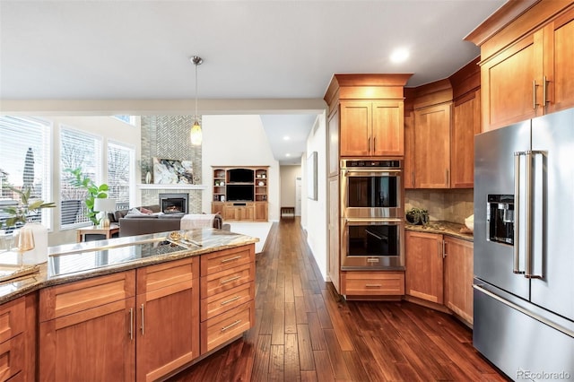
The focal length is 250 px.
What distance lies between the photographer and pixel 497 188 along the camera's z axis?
1.77 meters

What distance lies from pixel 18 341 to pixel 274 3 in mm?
2345

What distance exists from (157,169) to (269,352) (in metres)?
9.00

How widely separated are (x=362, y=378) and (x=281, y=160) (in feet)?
29.1

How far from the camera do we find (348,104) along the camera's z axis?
9.32 ft

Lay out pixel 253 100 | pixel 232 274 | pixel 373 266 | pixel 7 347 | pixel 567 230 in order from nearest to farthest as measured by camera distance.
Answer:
pixel 7 347
pixel 567 230
pixel 232 274
pixel 373 266
pixel 253 100

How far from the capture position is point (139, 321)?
59.0 inches

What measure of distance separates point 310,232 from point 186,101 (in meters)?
3.66

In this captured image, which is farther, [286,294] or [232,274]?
[286,294]

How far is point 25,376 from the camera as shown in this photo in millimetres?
1154

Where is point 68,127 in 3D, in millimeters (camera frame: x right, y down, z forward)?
(-4713, -1365, 5367)

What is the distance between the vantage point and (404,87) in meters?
3.06

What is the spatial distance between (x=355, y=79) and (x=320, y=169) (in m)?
1.68

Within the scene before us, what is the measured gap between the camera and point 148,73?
2783mm

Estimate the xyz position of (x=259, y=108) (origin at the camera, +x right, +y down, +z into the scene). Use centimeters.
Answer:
(-39, -119, 356)

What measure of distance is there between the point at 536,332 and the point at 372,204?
5.22 feet

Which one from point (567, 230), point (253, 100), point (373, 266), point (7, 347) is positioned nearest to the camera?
point (7, 347)

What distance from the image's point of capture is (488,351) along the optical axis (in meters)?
1.85

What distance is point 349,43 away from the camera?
2191mm

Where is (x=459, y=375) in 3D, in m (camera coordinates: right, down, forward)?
(1.23, 1.31, 1.77)

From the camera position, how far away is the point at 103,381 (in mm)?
1386

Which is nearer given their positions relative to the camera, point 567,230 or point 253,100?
point 567,230

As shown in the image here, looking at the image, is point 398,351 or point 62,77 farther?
point 62,77
